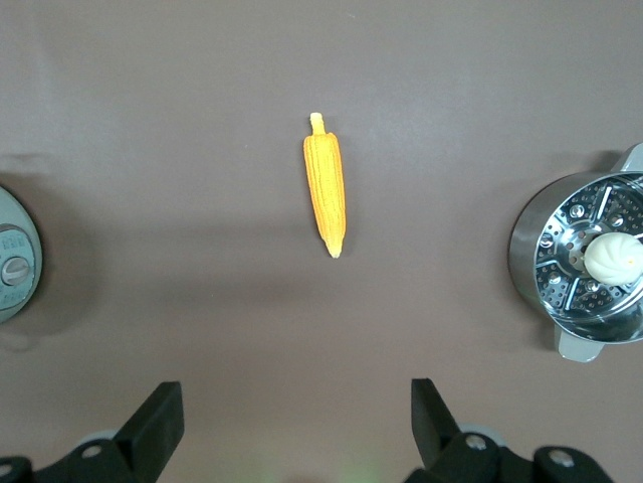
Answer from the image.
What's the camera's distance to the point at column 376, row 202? The camera is 585 millimetres from the point at column 376, row 202.
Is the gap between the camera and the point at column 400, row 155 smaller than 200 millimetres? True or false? False.
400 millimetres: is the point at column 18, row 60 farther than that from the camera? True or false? True.
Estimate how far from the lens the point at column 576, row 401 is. 635 millimetres.
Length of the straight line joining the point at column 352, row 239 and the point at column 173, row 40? About 387 millimetres, straight-line.
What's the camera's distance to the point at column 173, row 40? I'd say 551 millimetres.
